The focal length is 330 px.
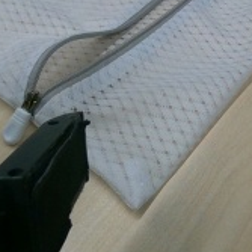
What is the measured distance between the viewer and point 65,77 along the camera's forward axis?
0.197 metres

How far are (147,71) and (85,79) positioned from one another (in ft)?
0.119

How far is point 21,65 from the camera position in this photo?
0.668 feet

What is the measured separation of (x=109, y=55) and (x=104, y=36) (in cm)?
1.8

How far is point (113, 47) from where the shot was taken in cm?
20.8

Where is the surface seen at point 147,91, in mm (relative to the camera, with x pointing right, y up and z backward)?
(12, 20, -187)

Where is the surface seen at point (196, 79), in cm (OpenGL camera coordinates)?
(4.2, 2.8, -18.9)

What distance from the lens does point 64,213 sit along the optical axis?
8.5cm

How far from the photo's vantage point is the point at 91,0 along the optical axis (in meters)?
0.234

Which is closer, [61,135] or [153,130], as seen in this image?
[61,135]

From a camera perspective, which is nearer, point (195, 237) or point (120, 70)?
point (195, 237)

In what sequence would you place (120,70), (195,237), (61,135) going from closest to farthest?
(61,135), (195,237), (120,70)

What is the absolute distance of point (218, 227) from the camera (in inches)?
5.76

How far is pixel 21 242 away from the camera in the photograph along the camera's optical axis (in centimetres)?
7.3

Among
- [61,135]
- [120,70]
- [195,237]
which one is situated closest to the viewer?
[61,135]

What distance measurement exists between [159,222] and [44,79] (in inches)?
4.18

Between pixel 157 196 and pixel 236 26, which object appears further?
pixel 236 26

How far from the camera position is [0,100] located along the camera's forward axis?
0.197 meters

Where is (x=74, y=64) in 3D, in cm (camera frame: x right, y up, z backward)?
(-3.0, 3.8, -20.4)

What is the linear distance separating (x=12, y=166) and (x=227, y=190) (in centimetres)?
11.0

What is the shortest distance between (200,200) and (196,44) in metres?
0.102

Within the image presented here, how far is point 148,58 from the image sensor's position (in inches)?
7.90

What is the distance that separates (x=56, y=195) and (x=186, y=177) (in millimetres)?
92
